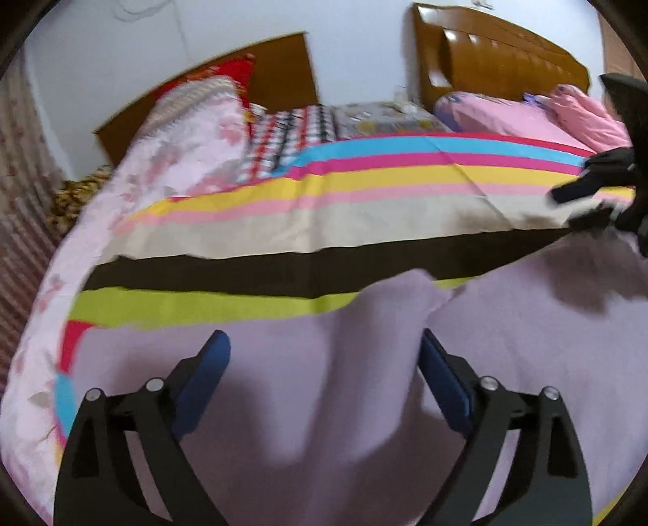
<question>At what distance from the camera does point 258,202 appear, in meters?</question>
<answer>0.262 m</answer>
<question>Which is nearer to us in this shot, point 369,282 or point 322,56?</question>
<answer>Point 369,282</answer>
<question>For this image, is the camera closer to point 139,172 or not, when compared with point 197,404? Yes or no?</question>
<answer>No</answer>
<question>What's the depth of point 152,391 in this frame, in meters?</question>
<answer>0.062 m</answer>
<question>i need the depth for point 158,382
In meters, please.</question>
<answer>0.066 m</answer>
